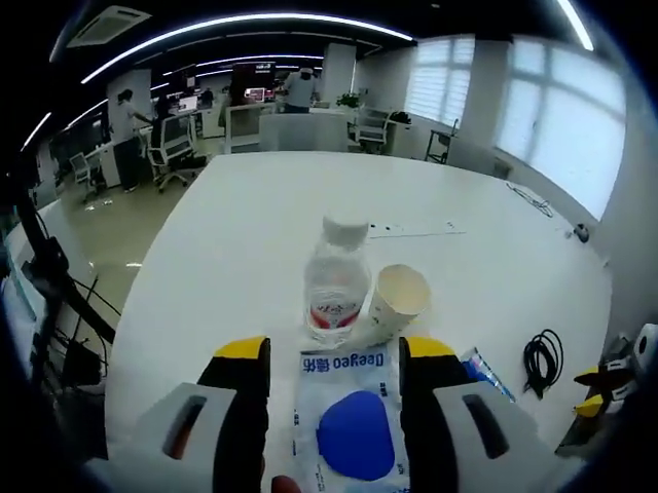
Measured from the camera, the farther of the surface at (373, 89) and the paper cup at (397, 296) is the surface at (373, 89).
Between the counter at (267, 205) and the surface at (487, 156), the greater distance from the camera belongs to the surface at (487, 156).
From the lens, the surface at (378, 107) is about 4.43 meters away.
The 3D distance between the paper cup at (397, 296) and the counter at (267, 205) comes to 0.37 meters.
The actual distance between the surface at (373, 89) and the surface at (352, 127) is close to 3.01 meters.
